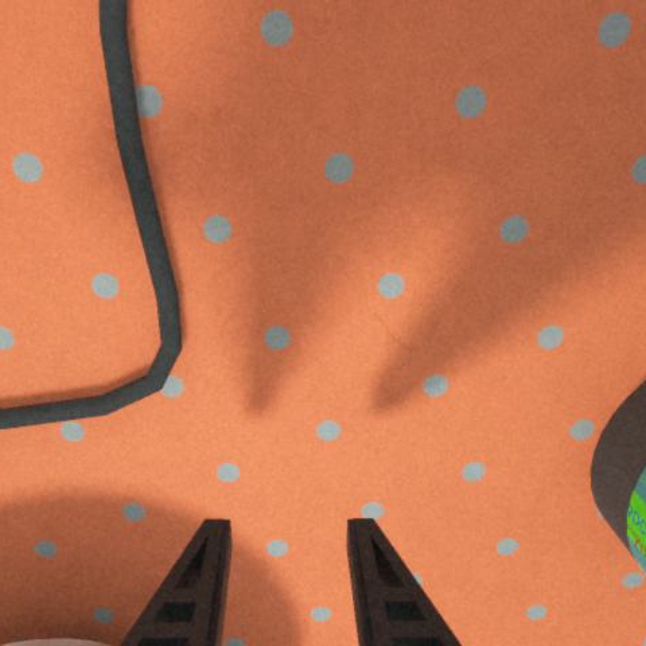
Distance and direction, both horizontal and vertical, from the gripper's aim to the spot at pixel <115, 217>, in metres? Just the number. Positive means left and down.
+0.033, -0.054
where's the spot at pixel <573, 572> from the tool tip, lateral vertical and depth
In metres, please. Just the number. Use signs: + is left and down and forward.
-0.073, +0.037, +0.023
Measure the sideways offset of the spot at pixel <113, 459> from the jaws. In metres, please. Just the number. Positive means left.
+0.040
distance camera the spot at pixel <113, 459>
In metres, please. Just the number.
0.128
